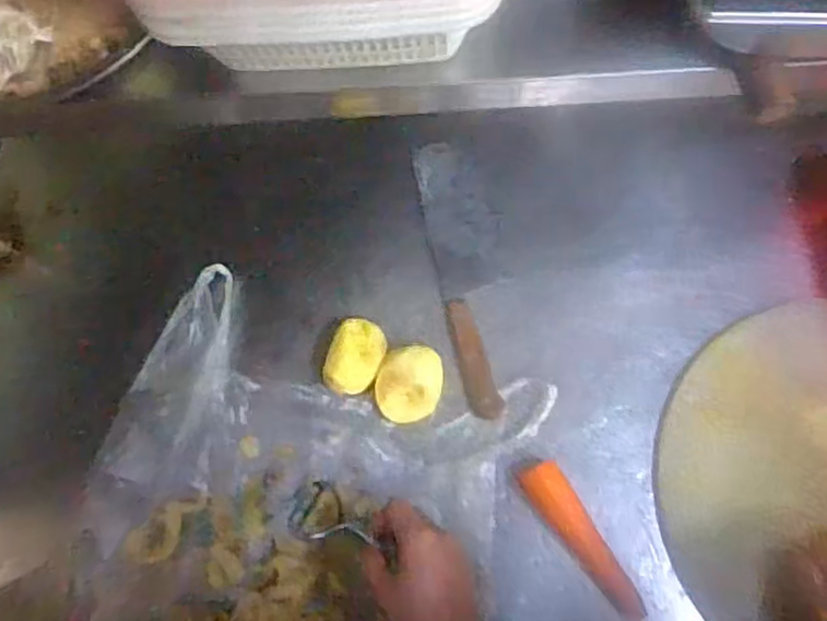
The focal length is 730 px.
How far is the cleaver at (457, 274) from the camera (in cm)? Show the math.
Edges: (441, 142), (496, 419)
Real span ~ 29.3 cm
Span in pixels = sqrt((496 - 441)**2 + (419 - 142)**2) = 282 px
Depth = focal length * real span / span in pixels = 730 * 29.3 / 282 = 75.8 cm
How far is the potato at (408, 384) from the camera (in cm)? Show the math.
Edges: (408, 345), (408, 425)
Real span ~ 7.8 cm
Span in pixels = 425 - 345 = 80 px
Depth = focal length * real span / span in pixels = 730 * 7.8 / 80 = 71.2 cm
